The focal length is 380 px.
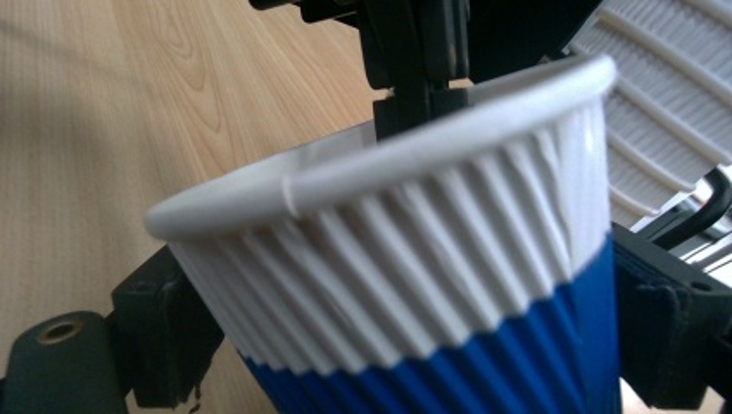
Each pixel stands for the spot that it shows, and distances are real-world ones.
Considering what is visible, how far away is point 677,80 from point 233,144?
0.200 meters

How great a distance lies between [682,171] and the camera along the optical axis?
0.138 m

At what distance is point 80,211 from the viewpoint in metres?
0.142

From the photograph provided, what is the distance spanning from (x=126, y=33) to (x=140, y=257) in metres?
0.173

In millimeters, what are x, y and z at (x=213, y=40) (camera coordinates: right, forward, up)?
(-117, 287, 128)

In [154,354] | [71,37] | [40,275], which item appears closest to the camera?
[154,354]

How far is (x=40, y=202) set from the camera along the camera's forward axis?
0.136 meters

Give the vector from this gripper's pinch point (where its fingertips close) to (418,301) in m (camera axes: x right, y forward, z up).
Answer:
(-0.002, -0.065, -0.005)

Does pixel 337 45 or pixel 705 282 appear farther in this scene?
pixel 337 45

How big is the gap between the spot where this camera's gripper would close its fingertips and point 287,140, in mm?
152

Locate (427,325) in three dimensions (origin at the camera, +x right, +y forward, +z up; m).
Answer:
(0.008, 0.049, -0.015)

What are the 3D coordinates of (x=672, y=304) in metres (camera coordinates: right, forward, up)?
(0.052, 0.063, -0.017)

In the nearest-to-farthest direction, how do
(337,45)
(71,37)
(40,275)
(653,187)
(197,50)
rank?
(40,275)
(653,187)
(71,37)
(197,50)
(337,45)

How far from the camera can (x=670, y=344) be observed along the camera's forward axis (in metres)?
0.064

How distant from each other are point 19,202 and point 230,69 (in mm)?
169

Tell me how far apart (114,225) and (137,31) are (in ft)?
0.539

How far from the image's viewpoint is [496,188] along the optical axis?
44mm

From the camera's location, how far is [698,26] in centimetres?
11.9

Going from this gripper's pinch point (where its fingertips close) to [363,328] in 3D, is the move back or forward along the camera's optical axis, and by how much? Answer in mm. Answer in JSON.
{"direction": "back", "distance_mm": 63}

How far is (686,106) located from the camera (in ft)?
0.406

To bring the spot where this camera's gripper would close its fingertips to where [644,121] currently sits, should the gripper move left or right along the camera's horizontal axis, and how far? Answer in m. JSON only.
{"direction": "right", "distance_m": 0.089}

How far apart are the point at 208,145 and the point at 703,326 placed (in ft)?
0.675

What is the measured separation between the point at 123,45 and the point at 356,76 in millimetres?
213

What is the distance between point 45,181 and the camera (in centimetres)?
14.2

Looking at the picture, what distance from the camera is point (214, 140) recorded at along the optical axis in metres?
0.208

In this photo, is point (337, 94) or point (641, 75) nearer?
point (641, 75)

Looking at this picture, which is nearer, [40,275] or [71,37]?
[40,275]
